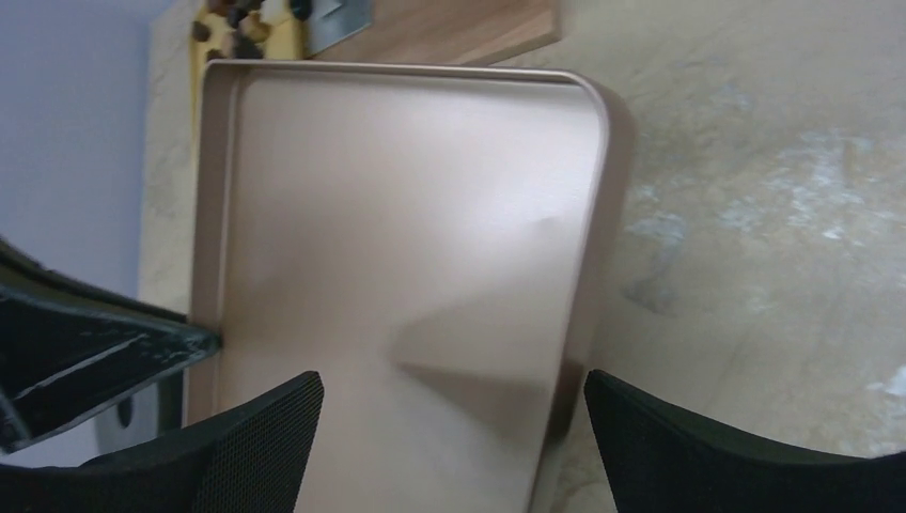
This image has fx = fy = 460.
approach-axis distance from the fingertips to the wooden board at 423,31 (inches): 12
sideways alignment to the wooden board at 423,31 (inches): left by 1
